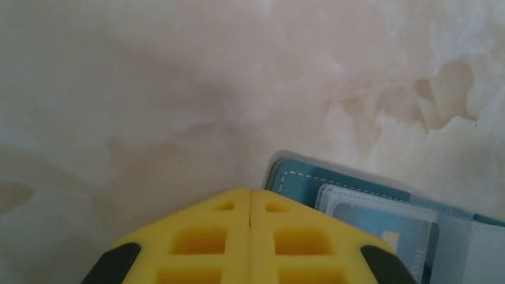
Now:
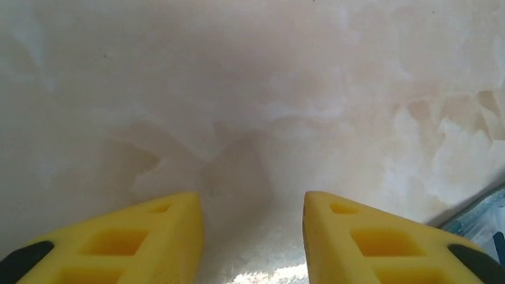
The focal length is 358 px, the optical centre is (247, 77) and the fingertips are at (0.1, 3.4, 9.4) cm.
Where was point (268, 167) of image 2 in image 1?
[178, 185]
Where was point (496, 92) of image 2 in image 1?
[432, 81]
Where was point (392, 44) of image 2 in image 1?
[323, 35]
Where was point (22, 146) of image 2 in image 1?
out of view
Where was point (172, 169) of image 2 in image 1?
[52, 201]
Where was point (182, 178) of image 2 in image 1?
[66, 211]
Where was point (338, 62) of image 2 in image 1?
[260, 58]
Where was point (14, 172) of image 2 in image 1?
out of view
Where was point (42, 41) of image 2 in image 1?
out of view
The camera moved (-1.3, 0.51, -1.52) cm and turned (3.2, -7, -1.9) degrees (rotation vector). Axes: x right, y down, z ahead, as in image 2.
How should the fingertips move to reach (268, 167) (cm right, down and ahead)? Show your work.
In image 1: (178, 185)
Lens distortion: small
Without the rotation = (178, 185) rotated by (-3.2, 7, 1.9) degrees = (218, 204)
Disparity in x = 218 − 268 = -50 px
Pixels from centre = 218 − 247 = -29 px
Depth = (focal length × move right − pixels from centre × move ahead) / disparity = (358 × (-1.3) − (-29) × (-1.52)) / (-50) = (-465.4 − 44.08) / (-50) = -509.48 / (-50) = 10.2 cm
Right of the camera = (x − centre x) × depth / focal length = (268 − 247) × 10.2 / 358 = 0.6 cm
Down from the camera = (y − centre y) × depth / focal length = (167 − 77) × 10.2 / 358 = 2.6 cm
From the fingertips = (right, down, depth) − fingertips = (0.6, 2.6, 10.2) − (0.1, 3.4, 9.4) = (0.5, -0.8, 0.8) cm
Would the fingertips close on that exact spot? maybe
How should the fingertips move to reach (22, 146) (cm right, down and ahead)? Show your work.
In image 1: out of view, so can't triangulate
Estimated depth ≈ 7.9 cm
Right of the camera = (x − centre x) × depth / focal length = (22 − 247) × 7.9 / 358 = -5.0 cm
Down from the camera = (y − centre y) × depth / focal length = (146 − 77) × 7.9 / 358 = 1.5 cm
From the fingertips = (right, down, depth) − fingertips = (-5.0, 1.5, 7.9) − (0.1, 3.4, 9.4) = (-5.1, -1.9, -1.5) cm
Would the fingertips close on that exact spot? no
